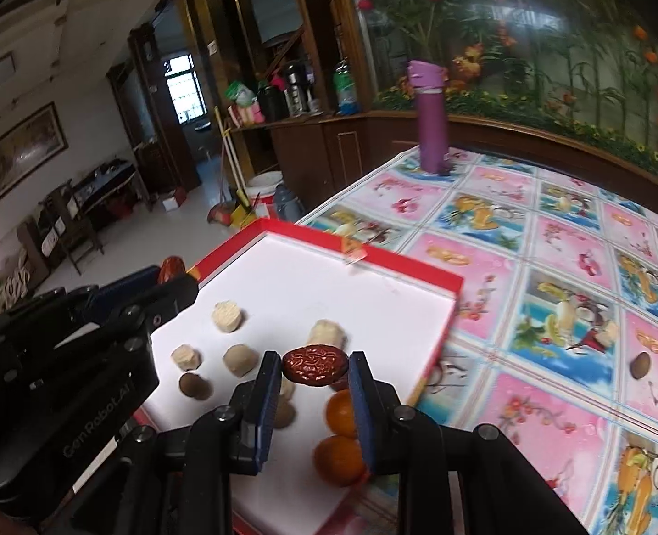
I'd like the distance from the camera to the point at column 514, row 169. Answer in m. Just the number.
0.476
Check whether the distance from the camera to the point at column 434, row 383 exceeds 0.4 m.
no
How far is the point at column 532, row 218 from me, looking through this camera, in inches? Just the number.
13.6
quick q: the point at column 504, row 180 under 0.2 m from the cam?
no
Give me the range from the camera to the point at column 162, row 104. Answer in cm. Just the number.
259.0
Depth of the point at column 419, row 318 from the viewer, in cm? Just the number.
24.3
